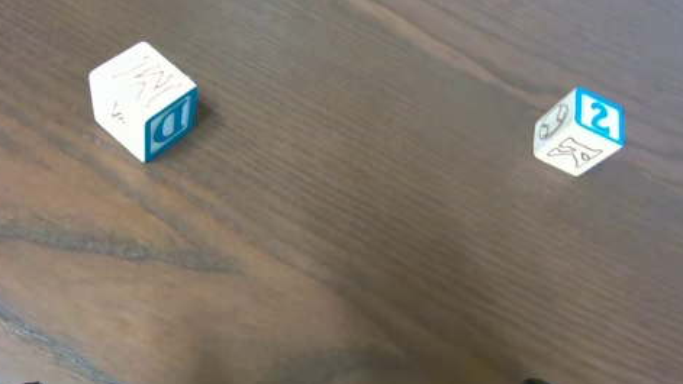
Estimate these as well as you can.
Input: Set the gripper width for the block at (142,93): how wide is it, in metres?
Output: 0.042m.
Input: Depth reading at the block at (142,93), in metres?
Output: 0.176m.
